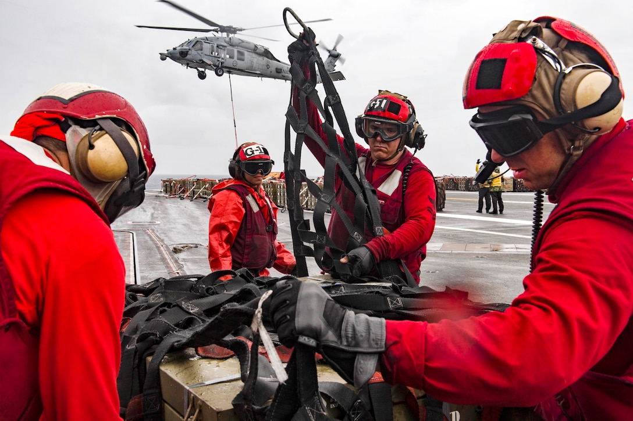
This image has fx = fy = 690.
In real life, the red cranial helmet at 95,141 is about 0.3 m long.
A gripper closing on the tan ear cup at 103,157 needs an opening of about 0.1 m.
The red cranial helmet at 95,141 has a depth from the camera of 1.2 m.
